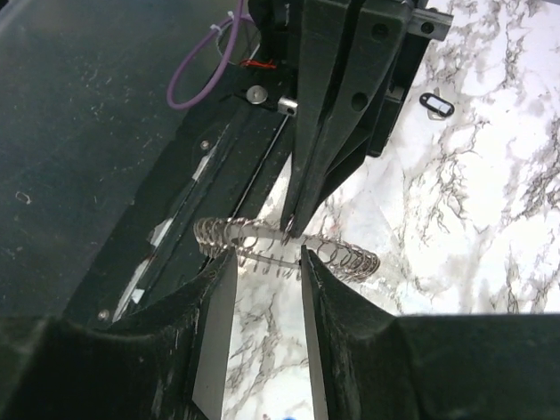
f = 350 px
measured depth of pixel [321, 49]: 17.1 cm
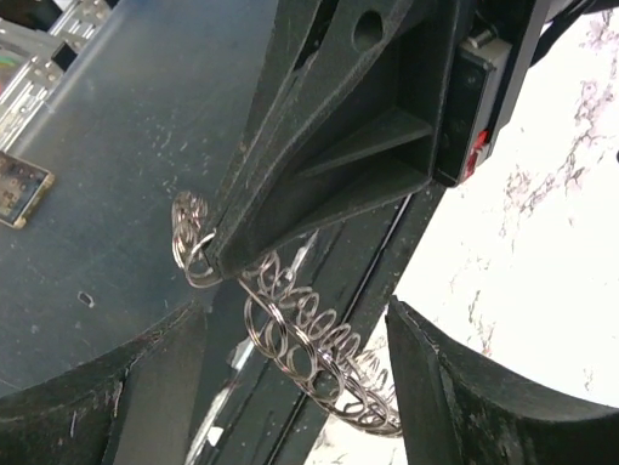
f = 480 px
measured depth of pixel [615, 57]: 46.9 cm
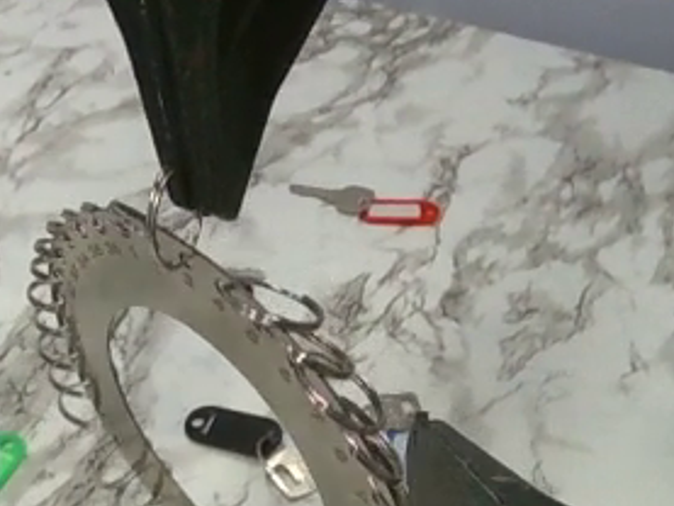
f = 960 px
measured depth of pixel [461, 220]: 57.5 cm
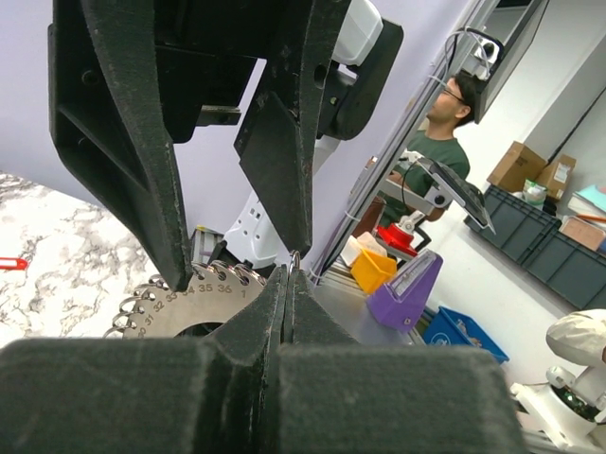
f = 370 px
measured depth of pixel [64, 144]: 14.3 cm
